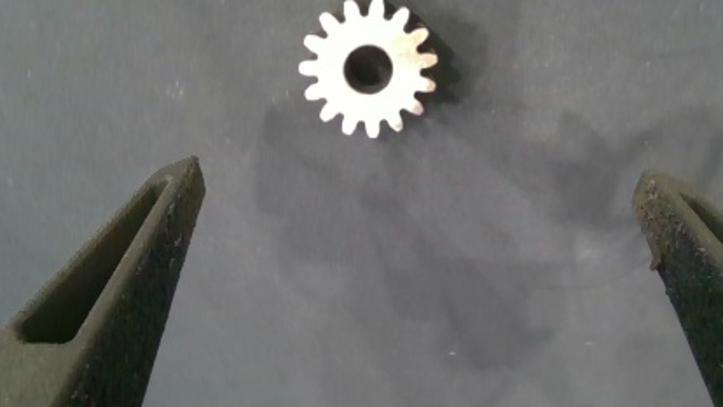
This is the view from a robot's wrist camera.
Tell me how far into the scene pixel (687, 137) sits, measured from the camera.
Roughly 20.1 cm.
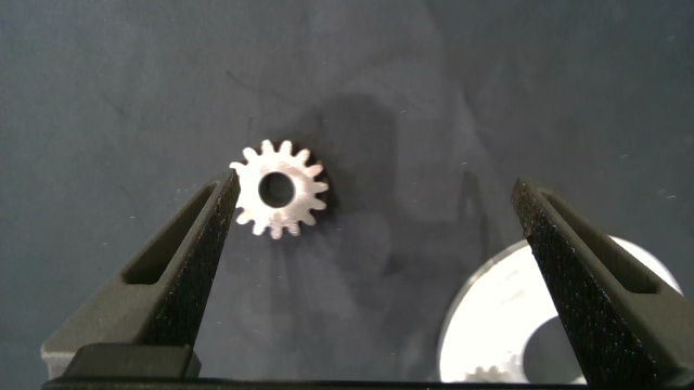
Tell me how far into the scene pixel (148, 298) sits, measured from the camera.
Roughly 7.2 cm.
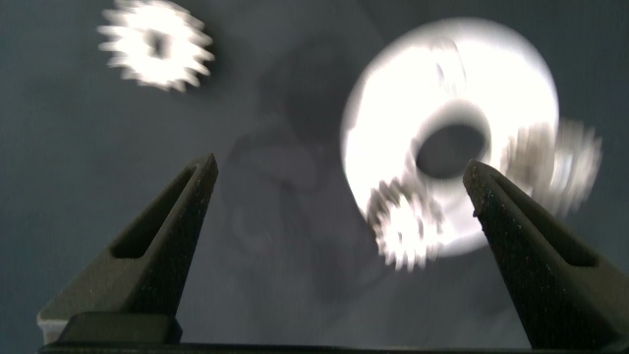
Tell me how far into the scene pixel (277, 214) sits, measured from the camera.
Roughly 21.2 cm.
